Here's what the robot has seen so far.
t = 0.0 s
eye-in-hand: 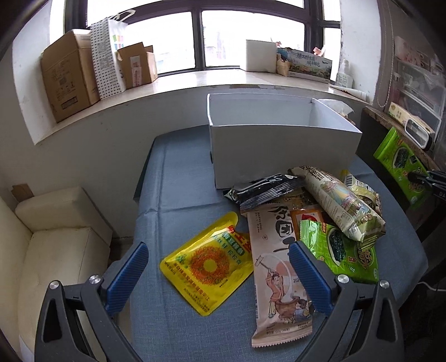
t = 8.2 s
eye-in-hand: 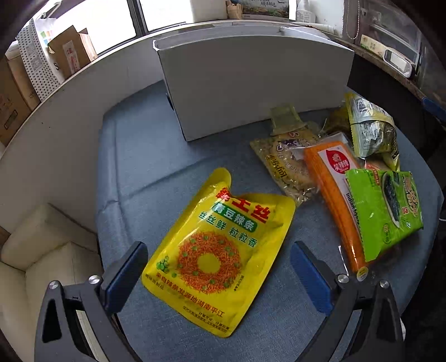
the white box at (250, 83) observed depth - 6.3 inches
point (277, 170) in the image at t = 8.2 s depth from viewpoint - 6.1 inches
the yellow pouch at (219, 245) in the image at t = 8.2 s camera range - 4.7 inches
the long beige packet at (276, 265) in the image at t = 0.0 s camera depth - 6.9 inches
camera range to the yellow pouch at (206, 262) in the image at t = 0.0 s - 7.7 inches
